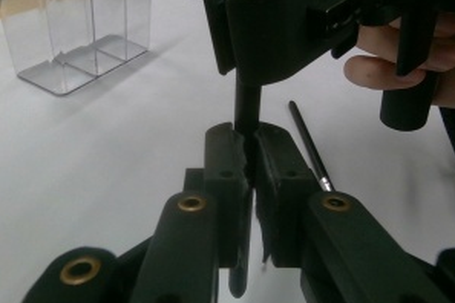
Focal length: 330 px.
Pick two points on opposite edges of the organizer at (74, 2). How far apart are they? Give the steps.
True size ≈ 13.1 cm
Edge pixels: (2, 21), (149, 21)
Size in the image = 149 - 2 = 147 px
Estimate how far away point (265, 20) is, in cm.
8.6
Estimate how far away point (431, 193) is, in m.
0.256
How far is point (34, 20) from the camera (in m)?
0.245
